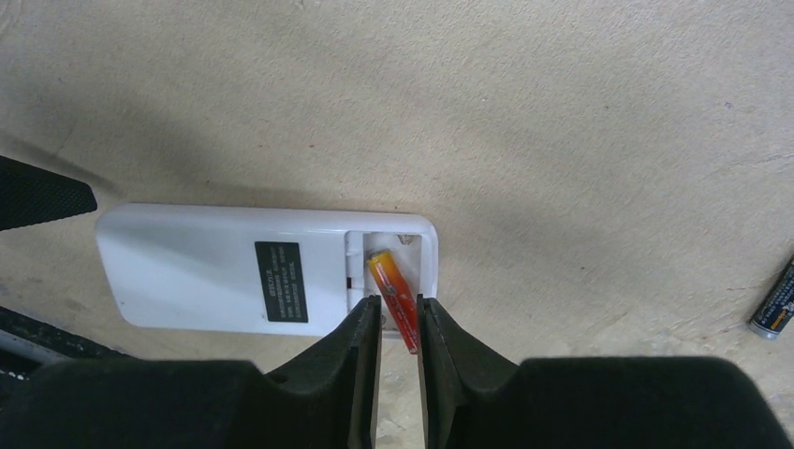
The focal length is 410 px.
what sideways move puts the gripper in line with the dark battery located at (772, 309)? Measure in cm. 15.5cm to the right or so.
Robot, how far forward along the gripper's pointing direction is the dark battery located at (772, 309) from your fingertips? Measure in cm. Estimated 0.7cm.
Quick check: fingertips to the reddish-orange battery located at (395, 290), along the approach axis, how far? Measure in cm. 1.0cm from the fingertips.
